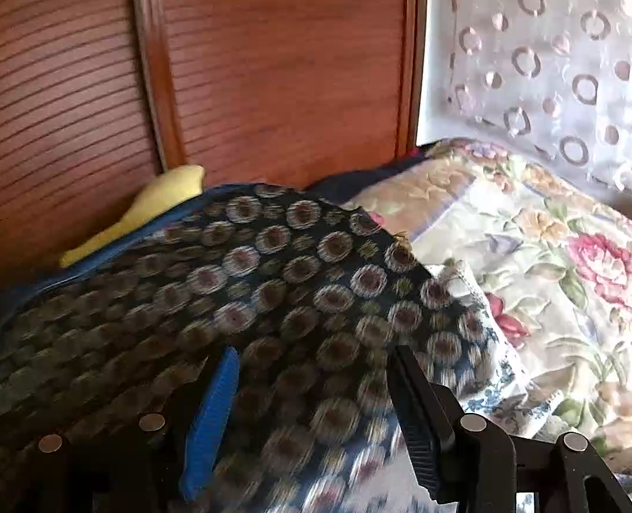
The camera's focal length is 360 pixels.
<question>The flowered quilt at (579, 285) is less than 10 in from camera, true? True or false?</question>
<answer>False.</answer>
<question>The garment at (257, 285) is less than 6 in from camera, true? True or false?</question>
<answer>False.</answer>
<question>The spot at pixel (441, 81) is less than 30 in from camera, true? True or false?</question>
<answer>False.</answer>
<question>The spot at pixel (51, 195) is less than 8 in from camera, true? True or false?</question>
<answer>False.</answer>
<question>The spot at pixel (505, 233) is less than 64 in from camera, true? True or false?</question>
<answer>True.</answer>
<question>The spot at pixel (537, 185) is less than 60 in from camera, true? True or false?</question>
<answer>True.</answer>
